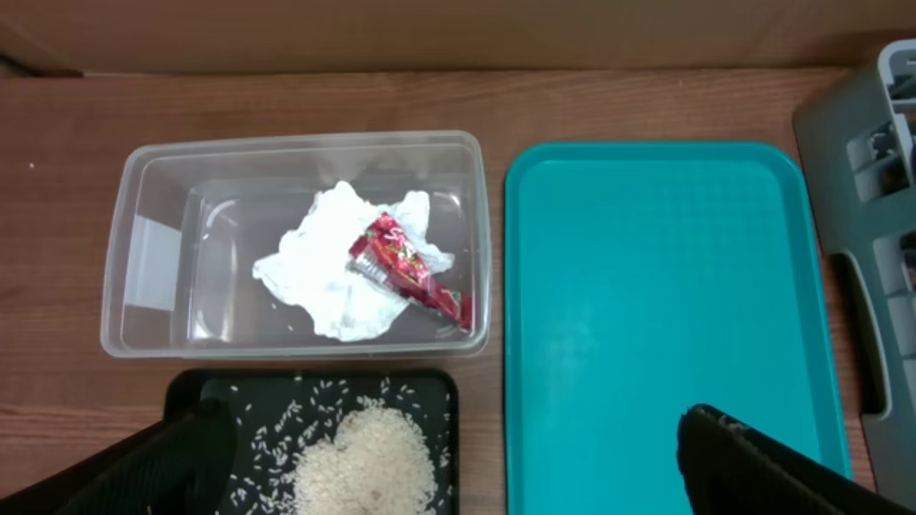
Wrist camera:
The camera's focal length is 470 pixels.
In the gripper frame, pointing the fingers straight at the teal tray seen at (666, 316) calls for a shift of 0.204 meters right and 0.182 meters down.
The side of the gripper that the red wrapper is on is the left.
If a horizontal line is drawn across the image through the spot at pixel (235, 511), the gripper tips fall above it.
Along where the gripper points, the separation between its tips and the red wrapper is 0.313 meters.
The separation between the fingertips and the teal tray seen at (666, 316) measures 0.418 meters.
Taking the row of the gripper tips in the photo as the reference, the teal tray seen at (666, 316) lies above it.
